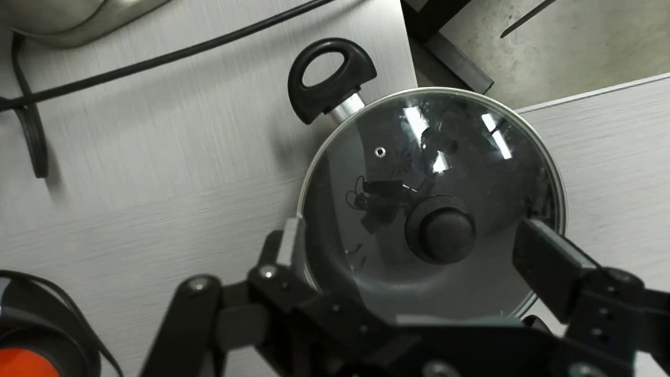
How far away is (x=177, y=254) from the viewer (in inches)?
18.78

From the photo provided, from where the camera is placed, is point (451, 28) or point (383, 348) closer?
point (383, 348)

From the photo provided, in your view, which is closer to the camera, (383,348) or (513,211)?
(383,348)

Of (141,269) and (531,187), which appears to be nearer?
(531,187)

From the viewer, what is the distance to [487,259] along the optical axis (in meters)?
0.363

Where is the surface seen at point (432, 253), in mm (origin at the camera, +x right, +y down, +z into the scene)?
(76, 50, 305)

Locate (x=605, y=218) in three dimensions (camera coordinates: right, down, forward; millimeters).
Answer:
(339, 35, 484)

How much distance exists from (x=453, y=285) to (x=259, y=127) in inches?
11.06

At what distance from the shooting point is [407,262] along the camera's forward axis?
36.6 centimetres

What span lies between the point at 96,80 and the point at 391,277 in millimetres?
399

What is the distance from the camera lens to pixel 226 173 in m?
0.468

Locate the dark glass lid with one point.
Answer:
(502, 194)

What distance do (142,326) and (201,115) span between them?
0.276m

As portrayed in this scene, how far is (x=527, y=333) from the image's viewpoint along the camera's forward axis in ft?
0.311

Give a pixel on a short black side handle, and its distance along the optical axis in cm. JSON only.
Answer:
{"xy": [356, 65], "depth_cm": 34.9}

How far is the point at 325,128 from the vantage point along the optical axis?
46.4cm

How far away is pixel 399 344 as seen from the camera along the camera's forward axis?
0.266 ft

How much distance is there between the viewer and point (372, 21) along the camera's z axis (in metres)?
0.444

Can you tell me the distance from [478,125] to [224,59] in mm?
297
